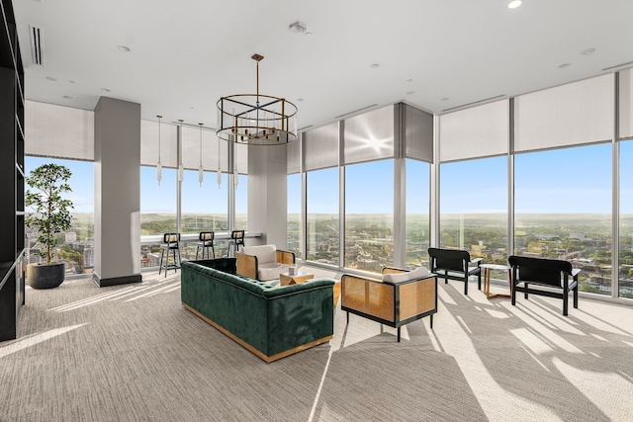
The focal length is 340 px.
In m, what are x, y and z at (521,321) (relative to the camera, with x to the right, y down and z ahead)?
(2.63, 1.42, 4.32)

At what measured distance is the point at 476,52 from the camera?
453 centimetres

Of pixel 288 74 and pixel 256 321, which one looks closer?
pixel 256 321

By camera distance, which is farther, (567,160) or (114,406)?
(567,160)

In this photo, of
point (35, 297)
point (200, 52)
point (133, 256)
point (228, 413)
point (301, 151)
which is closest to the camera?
point (228, 413)

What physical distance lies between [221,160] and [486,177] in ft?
21.2

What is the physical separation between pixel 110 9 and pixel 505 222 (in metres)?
6.85

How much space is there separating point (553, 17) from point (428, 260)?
479cm

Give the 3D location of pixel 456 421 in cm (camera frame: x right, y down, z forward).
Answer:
(95, 144, 229)

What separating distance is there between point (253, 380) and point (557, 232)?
558cm

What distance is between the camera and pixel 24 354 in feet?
11.0

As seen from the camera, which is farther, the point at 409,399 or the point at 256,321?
the point at 256,321

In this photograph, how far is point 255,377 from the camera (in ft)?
9.50

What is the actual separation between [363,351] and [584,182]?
4.81m

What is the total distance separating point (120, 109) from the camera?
6.46m

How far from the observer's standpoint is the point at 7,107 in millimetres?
2838

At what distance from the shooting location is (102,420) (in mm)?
2311

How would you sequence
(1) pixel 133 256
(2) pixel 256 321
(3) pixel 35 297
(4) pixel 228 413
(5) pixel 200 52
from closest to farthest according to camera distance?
(4) pixel 228 413 → (2) pixel 256 321 → (5) pixel 200 52 → (3) pixel 35 297 → (1) pixel 133 256

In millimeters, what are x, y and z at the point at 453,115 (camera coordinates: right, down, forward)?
(2915, -2042, 7168)

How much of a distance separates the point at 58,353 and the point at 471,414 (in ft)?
12.5

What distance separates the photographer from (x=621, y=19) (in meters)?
3.71

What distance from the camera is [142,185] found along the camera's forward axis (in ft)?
25.6

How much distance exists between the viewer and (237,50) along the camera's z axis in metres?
4.51
